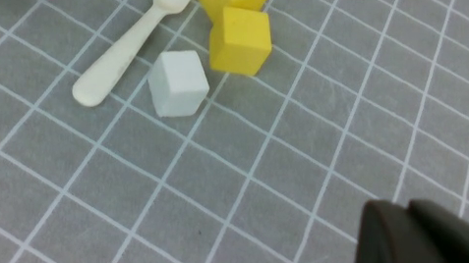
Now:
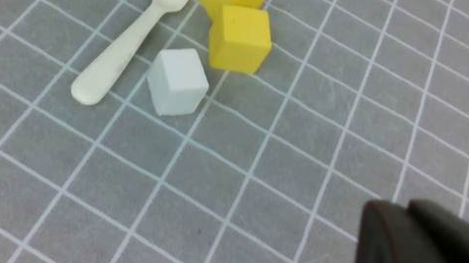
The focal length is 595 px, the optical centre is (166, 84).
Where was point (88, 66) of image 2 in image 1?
[90, 68]
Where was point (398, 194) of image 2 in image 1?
[398, 196]
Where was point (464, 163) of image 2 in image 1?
[464, 165]
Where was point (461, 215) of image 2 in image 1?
[461, 216]
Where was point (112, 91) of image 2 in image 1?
[113, 93]
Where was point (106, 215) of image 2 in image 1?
[107, 216]
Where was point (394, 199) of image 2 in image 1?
[394, 200]
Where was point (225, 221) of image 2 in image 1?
[226, 222]
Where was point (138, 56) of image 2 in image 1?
[138, 58]
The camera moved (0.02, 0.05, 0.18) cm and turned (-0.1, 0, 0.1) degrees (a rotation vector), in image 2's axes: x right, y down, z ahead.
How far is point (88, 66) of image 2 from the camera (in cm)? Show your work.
In image 1: (90, 68)
Lens distortion: small
Corrected for the turn = (90, 68) rotated by (0.1, 0, -0.1) degrees = (90, 67)
Disparity in x = 90 - 88 = 2 px, too small to triangulate
Depth ≈ 39.8 cm
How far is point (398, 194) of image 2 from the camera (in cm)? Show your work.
In image 1: (398, 196)
Lens distortion: small
Corrected for the turn = (398, 196) rotated by (0.1, 0, -0.1) degrees = (398, 195)
Disparity in y = 195 - 194 = 1 px, too small to triangulate
Depth ≈ 41.7 cm
